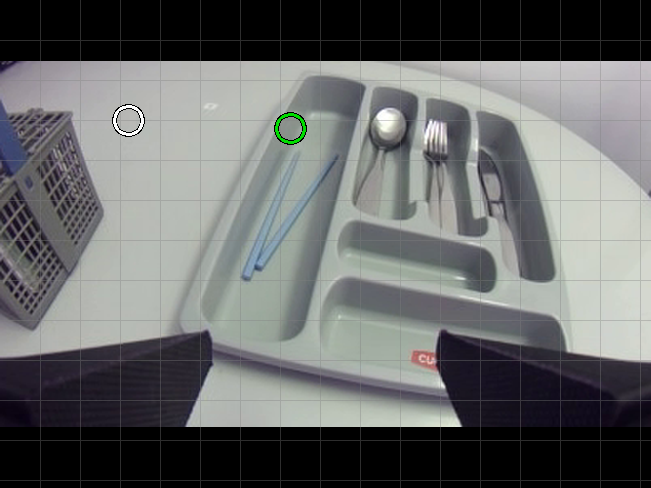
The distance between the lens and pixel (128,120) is 17 inches.
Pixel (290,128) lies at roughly 15 inches from the camera.
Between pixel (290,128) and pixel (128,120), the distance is 10 inches.
